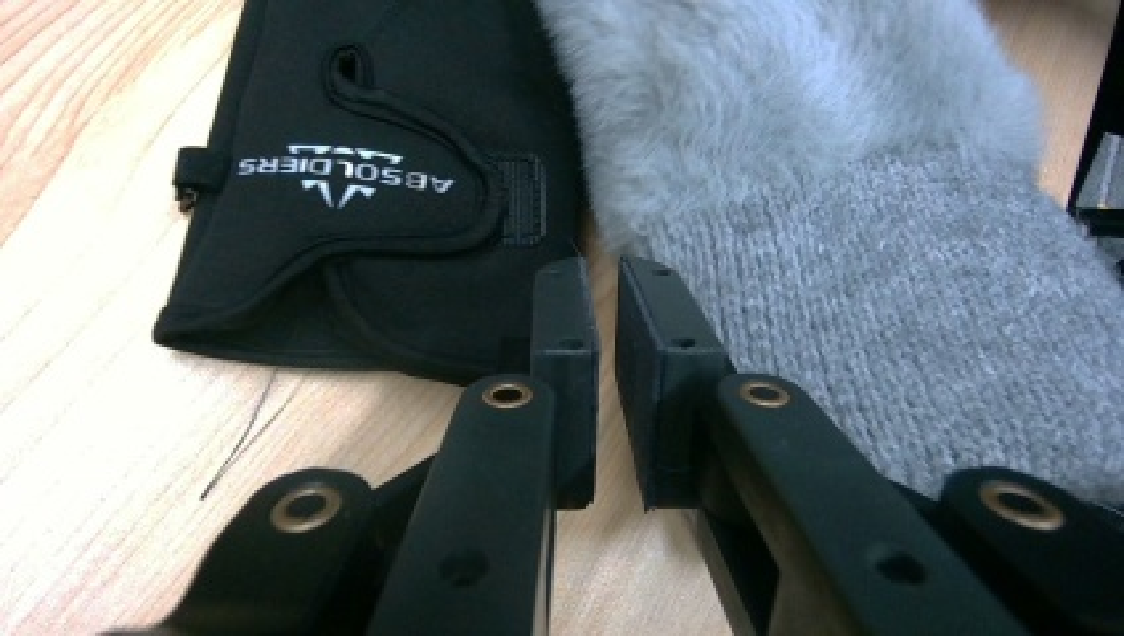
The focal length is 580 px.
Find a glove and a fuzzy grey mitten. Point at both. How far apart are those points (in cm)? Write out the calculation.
Glove: pixel (380, 186), depth ≈ 13.2 cm
Fuzzy grey mitten: pixel (809, 128), depth ≈ 15.4 cm
Difference across the image ≈ 11.1 cm
Depth difference = 15.4 - 13.2 = 2.2 cm
Distance = √(difference across the image² + depth difference²) = √(11.1² + 2.2²) = 11.3 cm
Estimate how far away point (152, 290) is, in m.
0.135
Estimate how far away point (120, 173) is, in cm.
14.2
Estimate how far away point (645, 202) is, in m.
0.143
